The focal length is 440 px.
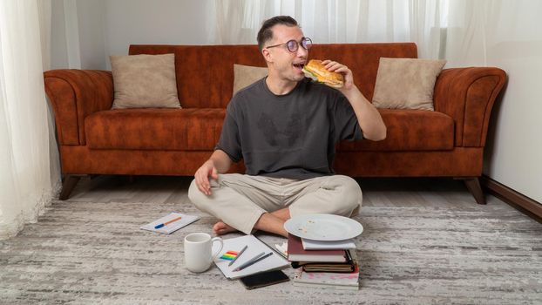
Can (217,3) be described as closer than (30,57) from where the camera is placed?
No

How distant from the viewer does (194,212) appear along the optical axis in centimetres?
223

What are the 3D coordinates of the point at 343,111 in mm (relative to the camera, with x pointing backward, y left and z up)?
(-1916, -314, 179)

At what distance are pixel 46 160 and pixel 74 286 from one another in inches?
43.5

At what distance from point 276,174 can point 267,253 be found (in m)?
0.44

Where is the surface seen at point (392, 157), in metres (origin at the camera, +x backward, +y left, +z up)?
(-2.43, -0.66, -0.03)

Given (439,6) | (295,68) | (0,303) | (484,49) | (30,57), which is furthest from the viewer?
(439,6)

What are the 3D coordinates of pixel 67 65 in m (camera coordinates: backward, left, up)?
(-3.04, 1.39, 0.59)

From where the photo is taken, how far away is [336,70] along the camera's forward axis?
5.64 feet

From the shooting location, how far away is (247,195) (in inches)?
75.3

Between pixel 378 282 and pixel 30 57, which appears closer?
pixel 378 282

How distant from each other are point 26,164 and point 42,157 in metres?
0.11

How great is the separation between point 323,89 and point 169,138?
954mm

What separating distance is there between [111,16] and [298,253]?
282 centimetres

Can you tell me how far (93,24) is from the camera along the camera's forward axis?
10.7ft

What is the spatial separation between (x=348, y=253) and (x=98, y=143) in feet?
5.32

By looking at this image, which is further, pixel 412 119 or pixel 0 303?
pixel 412 119

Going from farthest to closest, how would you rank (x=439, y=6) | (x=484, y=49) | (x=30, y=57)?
(x=439, y=6) → (x=484, y=49) → (x=30, y=57)

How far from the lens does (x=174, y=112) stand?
8.34 feet

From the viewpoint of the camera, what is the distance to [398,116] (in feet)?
7.88

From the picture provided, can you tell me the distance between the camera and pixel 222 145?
2041 mm

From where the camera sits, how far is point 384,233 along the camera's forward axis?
1.92m

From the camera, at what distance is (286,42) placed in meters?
1.82
